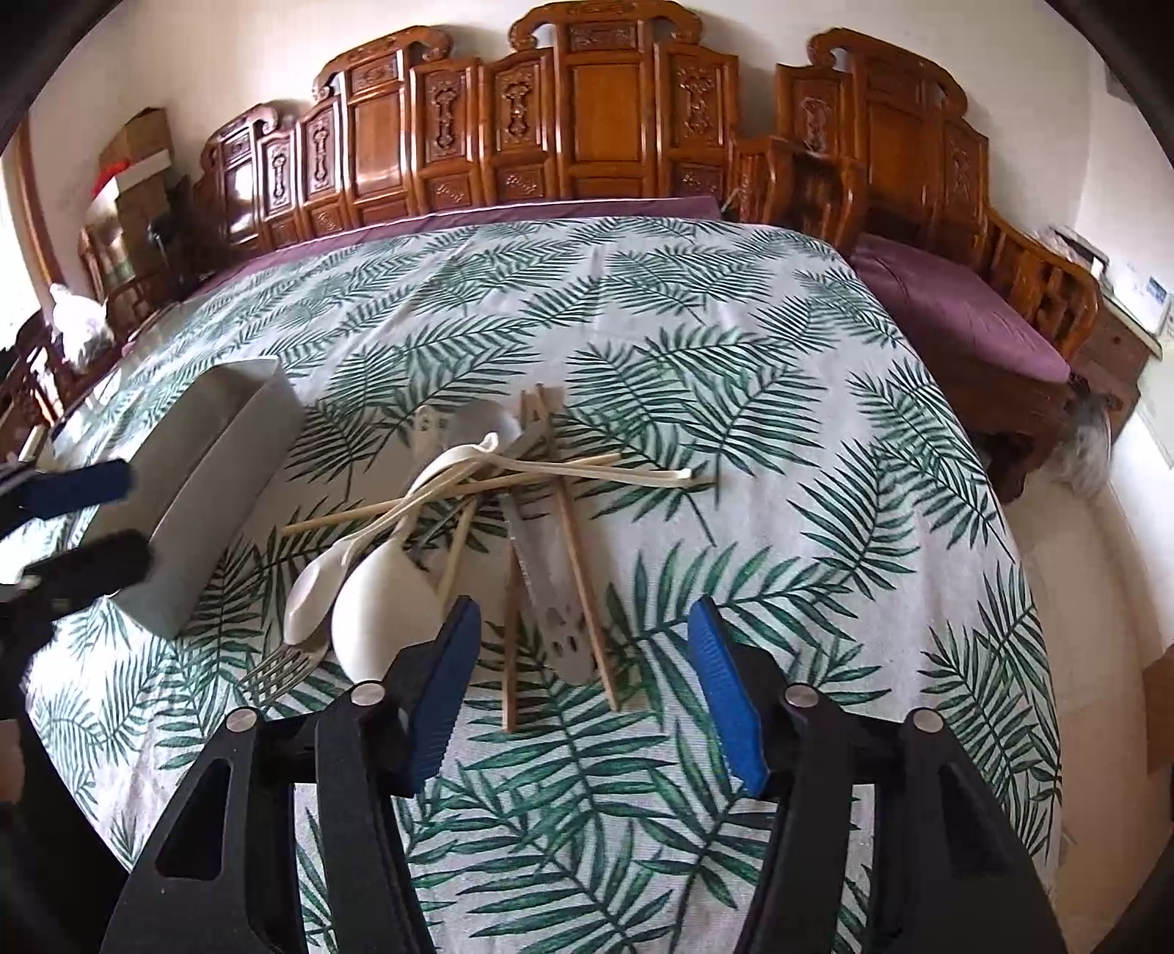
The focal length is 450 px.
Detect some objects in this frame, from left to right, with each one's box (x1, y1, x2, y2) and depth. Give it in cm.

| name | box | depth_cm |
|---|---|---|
| metal fork | [240, 613, 331, 710] | 17.4 |
| white plastic spoon | [282, 434, 497, 646] | 18.0 |
| white plastic spoon | [331, 432, 497, 682] | 16.8 |
| wooden chopstick | [437, 496, 480, 613] | 19.9 |
| wooden chopstick | [502, 542, 523, 732] | 20.1 |
| wooden chopstick | [532, 385, 621, 712] | 23.1 |

